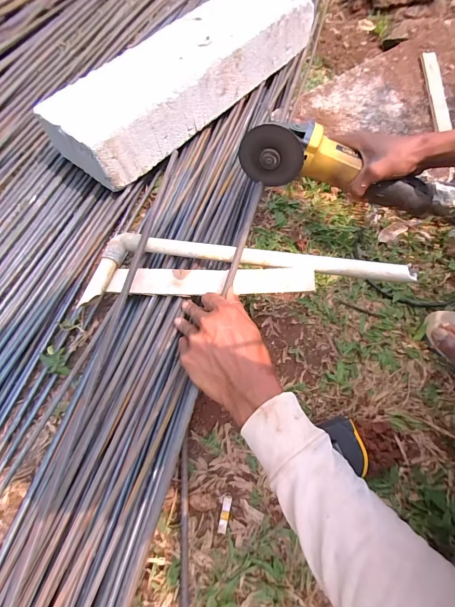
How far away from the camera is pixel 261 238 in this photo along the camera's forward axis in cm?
56.5

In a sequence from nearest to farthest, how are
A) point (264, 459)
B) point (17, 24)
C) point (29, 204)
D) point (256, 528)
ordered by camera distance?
1. point (264, 459)
2. point (256, 528)
3. point (29, 204)
4. point (17, 24)

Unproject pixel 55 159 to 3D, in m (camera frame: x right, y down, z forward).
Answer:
(-0.364, -0.305, 0.620)

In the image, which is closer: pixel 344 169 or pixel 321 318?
pixel 344 169

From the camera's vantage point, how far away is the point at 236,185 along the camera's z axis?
523 millimetres

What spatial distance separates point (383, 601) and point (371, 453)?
0.739ft

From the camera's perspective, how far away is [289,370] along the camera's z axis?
47.3 centimetres

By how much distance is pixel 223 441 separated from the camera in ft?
1.391

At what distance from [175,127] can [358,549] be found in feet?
2.051

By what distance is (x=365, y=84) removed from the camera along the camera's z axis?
0.669 m

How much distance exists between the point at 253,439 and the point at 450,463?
0.326m

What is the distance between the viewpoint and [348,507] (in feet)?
0.750

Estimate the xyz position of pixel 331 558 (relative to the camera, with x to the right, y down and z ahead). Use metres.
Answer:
(0.073, 0.178, 0.221)

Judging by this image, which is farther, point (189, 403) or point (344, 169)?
point (344, 169)

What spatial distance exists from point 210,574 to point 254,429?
21.5cm

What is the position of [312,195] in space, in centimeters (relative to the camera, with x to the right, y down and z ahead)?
(17.6, -22.6, 61.9)

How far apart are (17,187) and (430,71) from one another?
38.03 inches

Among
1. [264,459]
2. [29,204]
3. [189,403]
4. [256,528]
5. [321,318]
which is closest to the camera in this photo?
[264,459]

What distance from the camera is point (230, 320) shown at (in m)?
0.321

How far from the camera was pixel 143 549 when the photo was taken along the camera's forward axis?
0.259 m

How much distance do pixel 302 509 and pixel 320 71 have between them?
978mm

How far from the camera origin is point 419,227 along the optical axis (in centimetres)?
58.9

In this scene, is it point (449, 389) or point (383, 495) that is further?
point (449, 389)
